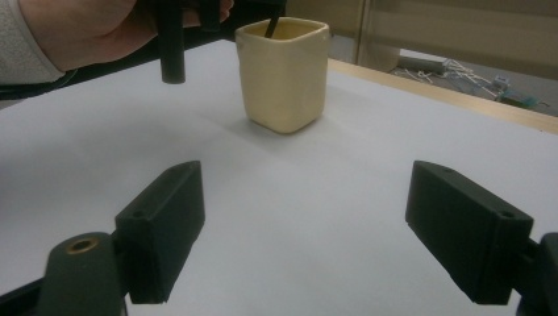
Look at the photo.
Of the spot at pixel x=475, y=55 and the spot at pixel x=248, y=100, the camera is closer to the spot at pixel x=248, y=100.
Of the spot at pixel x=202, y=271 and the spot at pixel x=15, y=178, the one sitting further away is the spot at pixel x=15, y=178.
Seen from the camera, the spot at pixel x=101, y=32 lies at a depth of 23.2 cm.
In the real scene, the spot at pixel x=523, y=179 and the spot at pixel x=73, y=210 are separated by 41.7 cm, point to point.
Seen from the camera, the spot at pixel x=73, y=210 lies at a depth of 25.5 cm.
